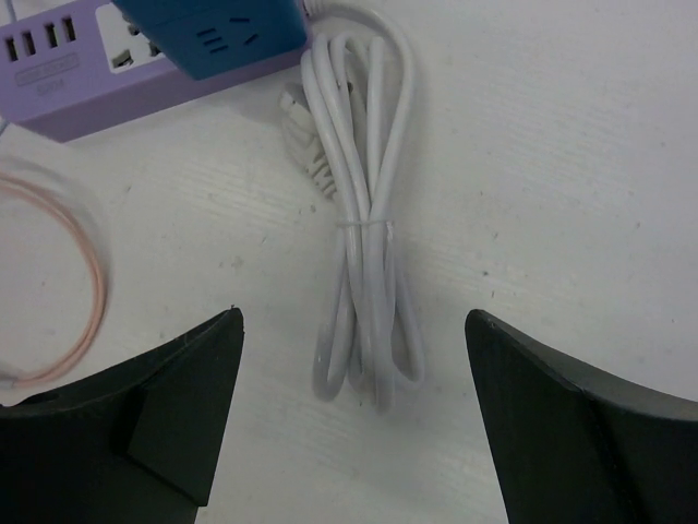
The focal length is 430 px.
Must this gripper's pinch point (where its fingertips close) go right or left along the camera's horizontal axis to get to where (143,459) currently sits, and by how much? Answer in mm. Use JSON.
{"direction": "left", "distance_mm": 40}

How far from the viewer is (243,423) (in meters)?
0.22

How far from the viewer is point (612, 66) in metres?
0.21

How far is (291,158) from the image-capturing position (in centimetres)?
22.2

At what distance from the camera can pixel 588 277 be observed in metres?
0.21

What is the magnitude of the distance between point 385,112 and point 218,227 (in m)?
0.10

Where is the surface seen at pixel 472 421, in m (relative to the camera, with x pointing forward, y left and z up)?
(0.215, -0.058, -0.077)

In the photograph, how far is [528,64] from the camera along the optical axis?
214 mm

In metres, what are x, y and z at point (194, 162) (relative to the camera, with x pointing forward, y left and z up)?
(0.227, 0.087, 0.057)

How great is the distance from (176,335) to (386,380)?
0.11 m

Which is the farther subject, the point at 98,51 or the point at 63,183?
the point at 63,183

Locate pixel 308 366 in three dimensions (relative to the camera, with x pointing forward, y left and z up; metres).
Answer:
(0.222, 0.026, -0.050)

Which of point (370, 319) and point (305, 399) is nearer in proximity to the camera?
point (370, 319)

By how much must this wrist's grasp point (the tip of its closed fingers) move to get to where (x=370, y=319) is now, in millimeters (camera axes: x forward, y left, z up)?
(51, -7, -6)

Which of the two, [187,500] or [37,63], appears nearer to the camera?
[187,500]

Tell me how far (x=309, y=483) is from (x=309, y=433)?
0.03 m

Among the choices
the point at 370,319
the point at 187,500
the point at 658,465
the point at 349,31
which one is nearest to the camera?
the point at 658,465

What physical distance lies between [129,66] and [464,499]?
26.7 centimetres

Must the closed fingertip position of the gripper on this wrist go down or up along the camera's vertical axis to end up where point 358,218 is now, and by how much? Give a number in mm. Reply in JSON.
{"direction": "up", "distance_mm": 41}

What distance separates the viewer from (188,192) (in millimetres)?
227

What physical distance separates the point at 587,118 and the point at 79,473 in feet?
0.79

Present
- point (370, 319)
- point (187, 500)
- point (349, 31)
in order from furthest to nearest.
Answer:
point (349, 31) → point (370, 319) → point (187, 500)

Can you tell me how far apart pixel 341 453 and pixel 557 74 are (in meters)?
0.22

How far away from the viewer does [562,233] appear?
0.21 meters

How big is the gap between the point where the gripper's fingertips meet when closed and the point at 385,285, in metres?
0.06

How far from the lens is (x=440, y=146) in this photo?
21.7 cm

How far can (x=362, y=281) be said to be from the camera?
20.6cm
